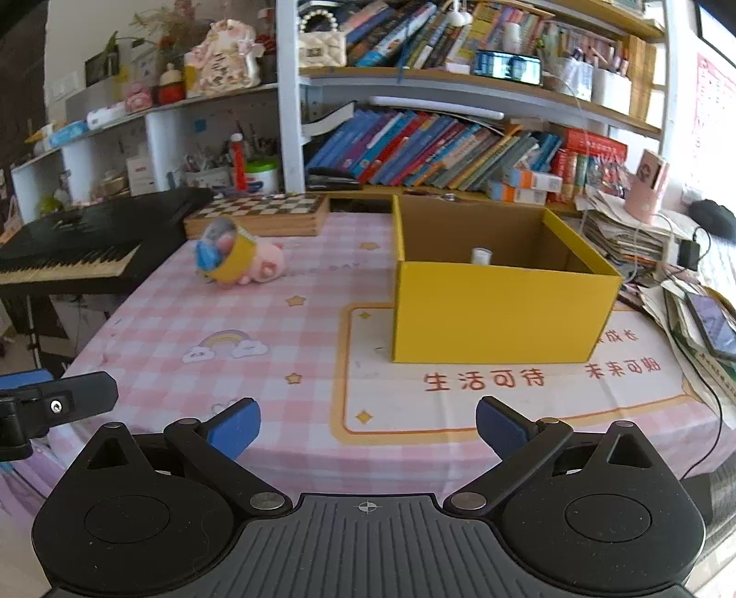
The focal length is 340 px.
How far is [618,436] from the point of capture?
6.9 cm

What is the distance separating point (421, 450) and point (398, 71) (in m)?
0.680

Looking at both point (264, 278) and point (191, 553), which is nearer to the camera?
point (191, 553)

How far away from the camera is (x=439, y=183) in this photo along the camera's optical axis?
77.9cm

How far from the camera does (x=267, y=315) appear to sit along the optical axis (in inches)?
16.52

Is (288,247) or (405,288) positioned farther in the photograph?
(288,247)

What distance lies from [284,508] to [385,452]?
229 millimetres

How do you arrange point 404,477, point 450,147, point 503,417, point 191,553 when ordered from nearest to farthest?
point 191,553
point 503,417
point 404,477
point 450,147

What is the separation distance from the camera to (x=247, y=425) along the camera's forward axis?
0.111 meters

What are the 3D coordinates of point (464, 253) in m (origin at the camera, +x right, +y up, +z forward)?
(0.143, 0.097, 0.496)

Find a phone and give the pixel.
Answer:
(711, 322)

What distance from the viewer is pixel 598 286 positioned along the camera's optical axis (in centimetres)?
28.5

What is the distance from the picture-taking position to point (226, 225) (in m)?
0.443

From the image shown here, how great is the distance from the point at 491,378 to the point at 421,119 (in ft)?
2.072

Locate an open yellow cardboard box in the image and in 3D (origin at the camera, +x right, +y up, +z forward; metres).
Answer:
(497,313), at (0.121, 0.004, 0.309)

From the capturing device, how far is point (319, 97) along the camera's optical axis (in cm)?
81.6

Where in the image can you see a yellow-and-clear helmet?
(237, 258)

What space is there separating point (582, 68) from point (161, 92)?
39.20 inches

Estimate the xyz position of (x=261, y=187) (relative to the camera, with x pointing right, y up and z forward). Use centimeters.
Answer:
(-26.4, 32.1, 77.2)

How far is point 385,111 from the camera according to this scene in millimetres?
691
